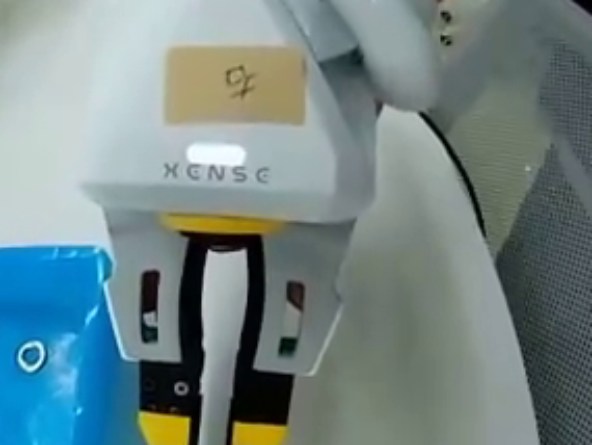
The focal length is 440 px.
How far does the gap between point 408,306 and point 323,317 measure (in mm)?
126

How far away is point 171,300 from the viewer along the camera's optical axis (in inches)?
5.76

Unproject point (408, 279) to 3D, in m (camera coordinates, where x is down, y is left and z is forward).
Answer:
(0.035, -0.072, 0.271)

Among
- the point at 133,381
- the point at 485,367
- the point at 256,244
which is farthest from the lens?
the point at 485,367

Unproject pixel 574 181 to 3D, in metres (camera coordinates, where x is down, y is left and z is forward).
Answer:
(-0.033, -0.213, 0.284)

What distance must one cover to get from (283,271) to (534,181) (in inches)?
10.75

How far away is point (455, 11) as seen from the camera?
2166 mm

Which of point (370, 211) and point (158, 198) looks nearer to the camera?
point (158, 198)

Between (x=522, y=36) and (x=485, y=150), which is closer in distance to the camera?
(x=522, y=36)

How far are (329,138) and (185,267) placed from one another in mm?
87

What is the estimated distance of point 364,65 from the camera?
0.092 m

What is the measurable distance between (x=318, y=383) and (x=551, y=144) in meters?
0.257

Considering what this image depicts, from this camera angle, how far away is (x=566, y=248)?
28.2cm

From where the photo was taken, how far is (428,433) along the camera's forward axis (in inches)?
8.38

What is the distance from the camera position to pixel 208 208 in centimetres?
8.1

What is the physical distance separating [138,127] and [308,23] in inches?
1.58

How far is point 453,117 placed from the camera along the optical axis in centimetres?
38.1

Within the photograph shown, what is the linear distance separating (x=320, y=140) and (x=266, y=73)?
16mm

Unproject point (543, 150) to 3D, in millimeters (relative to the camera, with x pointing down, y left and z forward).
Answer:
(-60, -204, 314)

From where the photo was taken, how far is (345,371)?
23.0 cm

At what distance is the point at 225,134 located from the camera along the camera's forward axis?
76 millimetres

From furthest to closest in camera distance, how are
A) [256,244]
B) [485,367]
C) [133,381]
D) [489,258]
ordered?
[489,258], [485,367], [133,381], [256,244]

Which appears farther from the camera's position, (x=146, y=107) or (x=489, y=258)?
(x=489, y=258)
